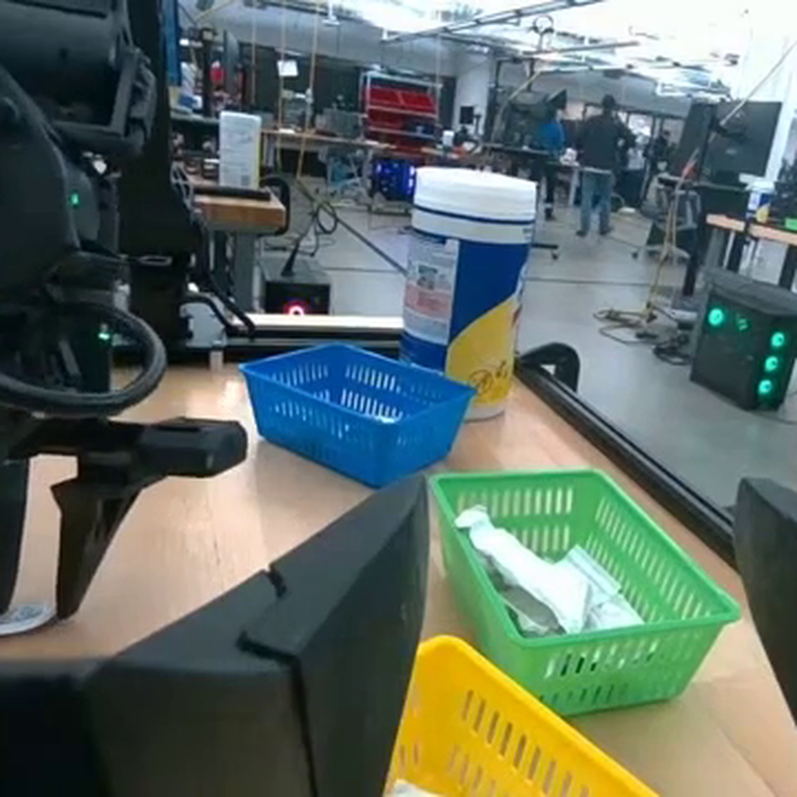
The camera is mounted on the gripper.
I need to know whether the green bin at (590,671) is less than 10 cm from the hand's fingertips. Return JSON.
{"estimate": false}
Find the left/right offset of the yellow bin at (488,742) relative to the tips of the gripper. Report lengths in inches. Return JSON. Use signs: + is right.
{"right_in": -0.7}
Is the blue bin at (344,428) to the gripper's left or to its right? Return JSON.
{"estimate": "left"}
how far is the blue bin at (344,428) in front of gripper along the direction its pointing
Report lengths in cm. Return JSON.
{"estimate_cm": 38.5}
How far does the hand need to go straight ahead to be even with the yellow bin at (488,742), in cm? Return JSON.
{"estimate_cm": 11.1}
